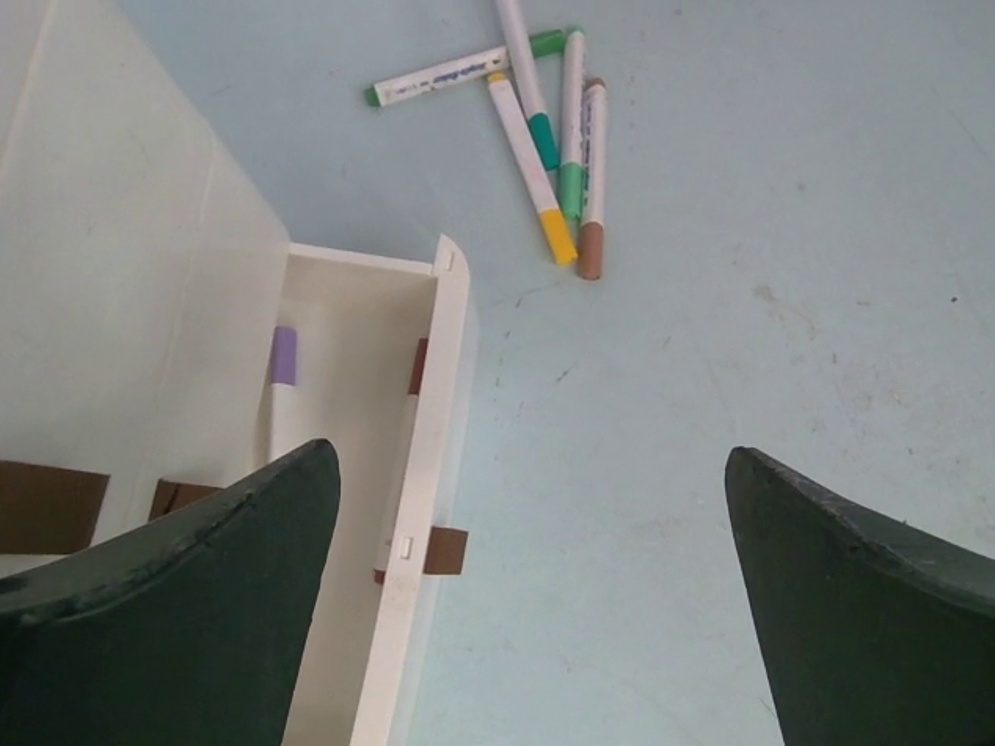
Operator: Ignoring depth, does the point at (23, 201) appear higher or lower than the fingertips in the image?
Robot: Higher.
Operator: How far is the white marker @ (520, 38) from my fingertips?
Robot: Around 32.5 centimetres.
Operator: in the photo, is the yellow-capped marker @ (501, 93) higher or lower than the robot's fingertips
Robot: Higher.
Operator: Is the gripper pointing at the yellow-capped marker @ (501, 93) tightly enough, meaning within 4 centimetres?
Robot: No.
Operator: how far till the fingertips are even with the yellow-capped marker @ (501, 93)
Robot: Around 29.5 centimetres.
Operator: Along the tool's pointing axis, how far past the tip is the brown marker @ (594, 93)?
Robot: Around 29.7 centimetres.
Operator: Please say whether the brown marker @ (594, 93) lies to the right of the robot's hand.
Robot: Yes.
